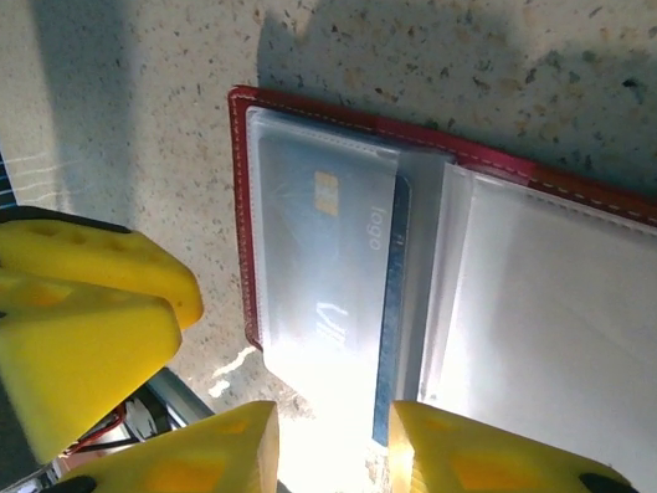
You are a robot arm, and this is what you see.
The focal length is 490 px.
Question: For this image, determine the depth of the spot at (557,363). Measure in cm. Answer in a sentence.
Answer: It's roughly 9.9 cm from the lens.

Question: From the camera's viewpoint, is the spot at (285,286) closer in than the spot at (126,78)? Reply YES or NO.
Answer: YES

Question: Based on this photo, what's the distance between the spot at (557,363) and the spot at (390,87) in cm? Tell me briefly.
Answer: Roughly 7.2 cm in a straight line.

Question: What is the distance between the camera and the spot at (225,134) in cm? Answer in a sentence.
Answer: I'd say 17.7 cm.

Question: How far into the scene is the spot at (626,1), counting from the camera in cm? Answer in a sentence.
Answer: That's 7.7 cm.

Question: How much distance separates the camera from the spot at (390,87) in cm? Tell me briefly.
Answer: About 11.6 cm from the camera.

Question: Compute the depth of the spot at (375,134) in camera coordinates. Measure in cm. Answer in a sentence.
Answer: I'd estimate 11.9 cm.

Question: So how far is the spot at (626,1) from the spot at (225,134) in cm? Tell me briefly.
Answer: approx 13.2 cm

